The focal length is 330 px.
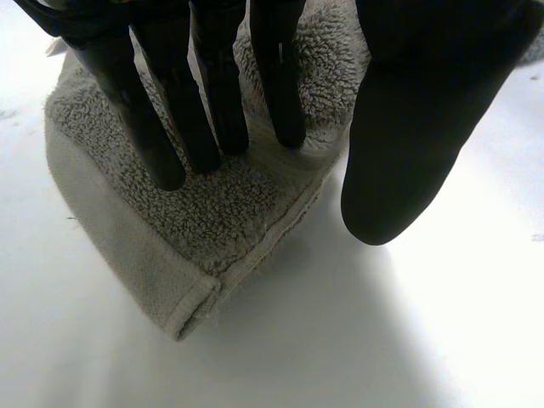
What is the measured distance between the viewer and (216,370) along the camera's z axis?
8.44 inches

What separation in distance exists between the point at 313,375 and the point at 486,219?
6.82 inches

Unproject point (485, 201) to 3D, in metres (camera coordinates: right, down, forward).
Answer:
(0.167, -0.004, 0.260)

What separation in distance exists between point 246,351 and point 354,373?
7.0 cm

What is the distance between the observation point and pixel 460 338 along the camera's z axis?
0.701 feet

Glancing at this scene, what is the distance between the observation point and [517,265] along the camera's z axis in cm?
23.3

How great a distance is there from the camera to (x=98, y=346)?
237 mm

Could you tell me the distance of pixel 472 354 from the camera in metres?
0.208

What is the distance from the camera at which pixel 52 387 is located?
0.225 meters

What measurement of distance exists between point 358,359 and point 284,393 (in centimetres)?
5.1

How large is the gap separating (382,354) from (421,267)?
68 millimetres

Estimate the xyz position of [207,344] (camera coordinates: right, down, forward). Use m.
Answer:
(-0.043, 0.092, 0.222)

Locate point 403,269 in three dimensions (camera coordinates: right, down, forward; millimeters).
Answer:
(94, 45, 239)

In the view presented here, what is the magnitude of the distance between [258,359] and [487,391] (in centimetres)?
13.9

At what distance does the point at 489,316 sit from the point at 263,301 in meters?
0.150

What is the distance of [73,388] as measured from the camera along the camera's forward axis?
0.224 metres

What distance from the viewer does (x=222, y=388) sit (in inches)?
8.27

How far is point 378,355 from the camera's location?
212 mm
